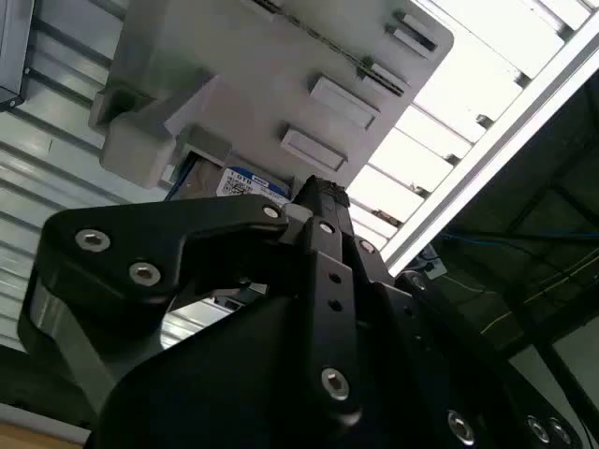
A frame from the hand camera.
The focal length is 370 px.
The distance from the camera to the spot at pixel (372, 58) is 277 millimetres.
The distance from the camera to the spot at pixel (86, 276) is 64 millimetres.
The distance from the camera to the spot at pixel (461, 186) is 344 millimetres.
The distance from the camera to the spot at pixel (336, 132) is 309 millimetres.
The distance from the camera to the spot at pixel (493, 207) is 1255 millimetres.
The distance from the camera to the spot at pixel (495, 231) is 1302 millimetres.
